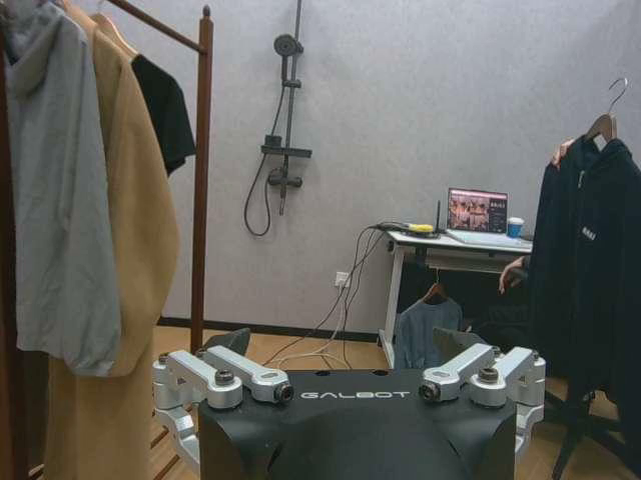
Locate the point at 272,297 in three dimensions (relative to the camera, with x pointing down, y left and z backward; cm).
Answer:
(32.0, 29.7, -239.4)

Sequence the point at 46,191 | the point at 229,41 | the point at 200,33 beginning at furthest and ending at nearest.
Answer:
the point at 229,41 > the point at 200,33 > the point at 46,191

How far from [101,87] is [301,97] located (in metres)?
1.572

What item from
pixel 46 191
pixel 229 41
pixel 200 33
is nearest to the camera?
pixel 46 191

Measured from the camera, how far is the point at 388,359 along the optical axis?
83.72 inches

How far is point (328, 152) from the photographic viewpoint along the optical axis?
2.250 metres

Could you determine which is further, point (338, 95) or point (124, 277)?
point (338, 95)

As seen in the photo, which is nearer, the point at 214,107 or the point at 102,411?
the point at 102,411

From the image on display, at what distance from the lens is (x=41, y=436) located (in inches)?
39.63

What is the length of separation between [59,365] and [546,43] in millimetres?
2642

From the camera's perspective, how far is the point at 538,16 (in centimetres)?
214.3

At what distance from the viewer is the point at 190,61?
84.26 inches

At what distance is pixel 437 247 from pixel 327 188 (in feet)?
2.498

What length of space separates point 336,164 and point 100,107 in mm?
1613

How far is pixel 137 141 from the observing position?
75.4 cm

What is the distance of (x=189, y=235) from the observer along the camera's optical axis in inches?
90.59

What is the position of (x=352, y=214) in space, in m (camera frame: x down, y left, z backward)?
(-0.178, -0.176, -2.315)

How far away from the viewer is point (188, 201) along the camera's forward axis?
228.3 centimetres

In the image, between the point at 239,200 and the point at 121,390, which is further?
the point at 239,200

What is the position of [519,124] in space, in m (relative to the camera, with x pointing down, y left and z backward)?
(-0.690, -1.130, -2.244)

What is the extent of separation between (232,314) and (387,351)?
0.949m

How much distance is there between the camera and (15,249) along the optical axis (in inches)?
30.99

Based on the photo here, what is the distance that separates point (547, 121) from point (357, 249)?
1.314m
